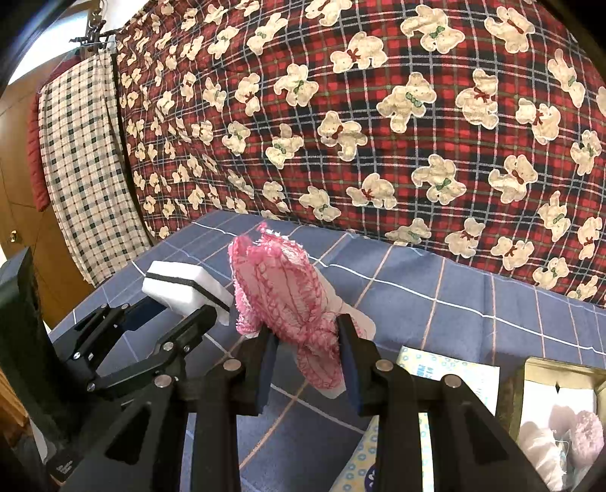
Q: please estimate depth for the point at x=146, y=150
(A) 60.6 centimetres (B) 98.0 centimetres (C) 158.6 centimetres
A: (A)
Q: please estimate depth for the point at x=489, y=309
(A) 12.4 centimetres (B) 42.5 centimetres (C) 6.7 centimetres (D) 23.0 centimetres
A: (D)
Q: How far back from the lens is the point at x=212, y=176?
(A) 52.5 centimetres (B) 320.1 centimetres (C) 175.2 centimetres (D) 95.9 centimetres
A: (A)
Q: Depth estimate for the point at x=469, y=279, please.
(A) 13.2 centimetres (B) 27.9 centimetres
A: (B)
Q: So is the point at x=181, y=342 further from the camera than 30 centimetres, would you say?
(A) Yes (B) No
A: (B)
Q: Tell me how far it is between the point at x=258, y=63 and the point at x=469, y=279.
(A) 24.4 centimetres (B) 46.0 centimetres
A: (B)
